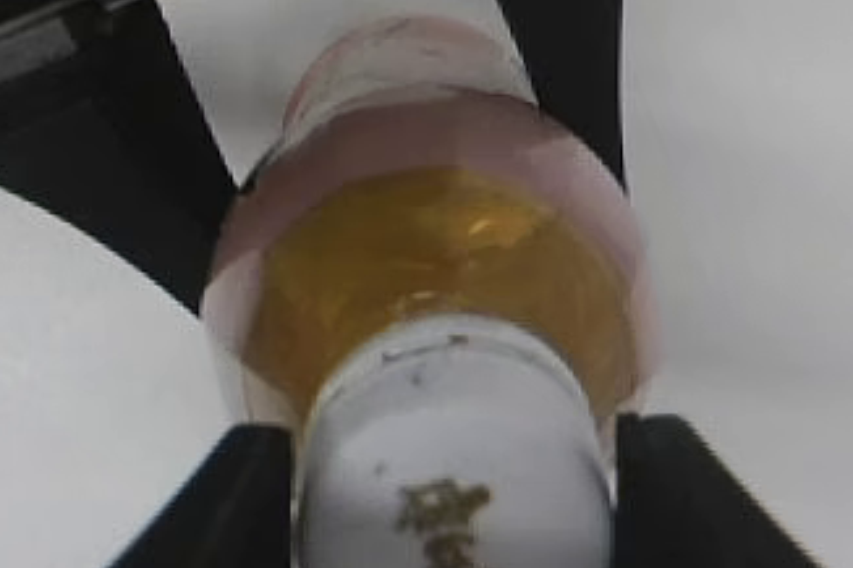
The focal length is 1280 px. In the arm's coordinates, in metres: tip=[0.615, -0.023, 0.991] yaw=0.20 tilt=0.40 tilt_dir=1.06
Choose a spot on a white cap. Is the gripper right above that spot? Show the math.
White cap: pixel (456, 535)
Going straight down, the gripper lands at: (462, 512)
Offset right in the picture ~ -0.003 m
Offset up in the picture ~ 0.001 m
Picture right, in the arm's axes = (cos(yaw), sin(yaw)) = (cos(0.20), sin(0.20)) = (0.980, 0.199)
Picture up, in the arm's axes = (-sin(yaw), cos(yaw)) = (-0.199, 0.980)
Move = offset right * picture right + offset up * picture up = -0.003 * (0.980, 0.199) + 0.001 * (-0.199, 0.980) = (-0.003, 0.000) m
New position = tip + move = (0.615, -0.023) + (-0.003, 0.000) = (0.612, -0.023) m
Distance to move = sqrt((-0.003)**2 + 0.000**2) = 0.003 m
Lined up (within 0.02 m)? 0.003 < 0.02, so yes
